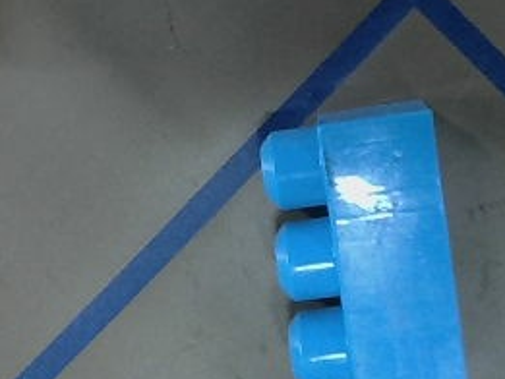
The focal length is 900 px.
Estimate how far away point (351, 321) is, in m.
0.291
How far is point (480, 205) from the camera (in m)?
0.323
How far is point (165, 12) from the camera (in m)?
0.313
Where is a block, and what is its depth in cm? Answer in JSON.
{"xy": [374, 254], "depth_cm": 29.0}
